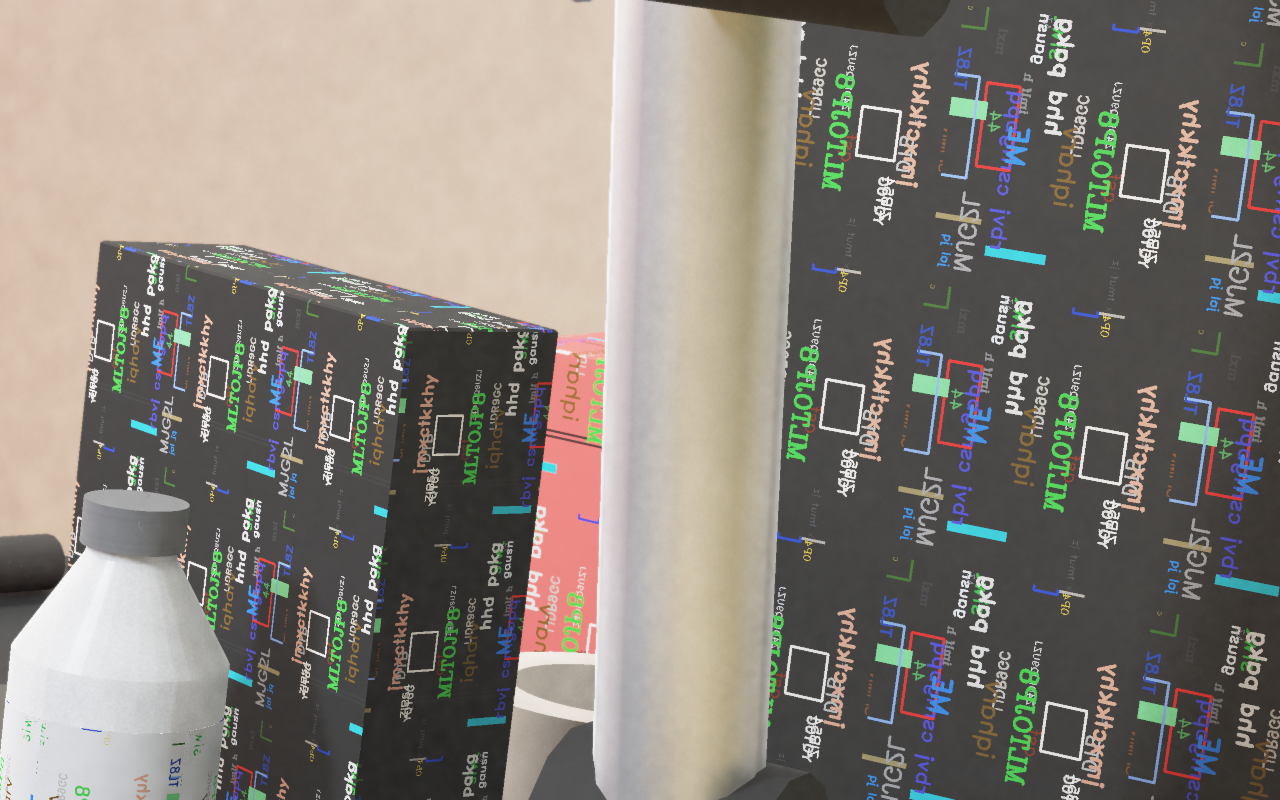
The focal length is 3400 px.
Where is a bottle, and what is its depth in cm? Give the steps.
Pixel: (117, 668)
Edges: (15, 639), (228, 661)
Span in the image = sqrt((228 - 15)^2 + (661 - 639)^2) = 214 px
True span ≈ 6.0 cm
Distance = focal length * true span / span in the image = 3400 * 6.0 / 214 = 95.3 cm
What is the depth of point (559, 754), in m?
0.870
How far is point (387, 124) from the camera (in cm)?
401.1
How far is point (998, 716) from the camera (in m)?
1.008
